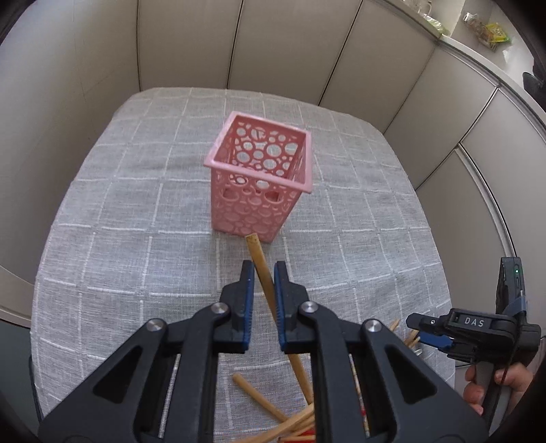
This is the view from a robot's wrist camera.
Operator: For this photo, is the grey checked cloth at (136,204) or the wooden chopstick at (260,264) closer to the camera?
Robot: wooden chopstick
Operator: How do the pink perforated basket at (258,174) and pixel (329,203) compare, which is closer to the camera?
Robot: pink perforated basket at (258,174)
Operator: Camera-to-pixel (304,186) range? Report lengths in inches. Leave out the unit.
Robot: 5.5
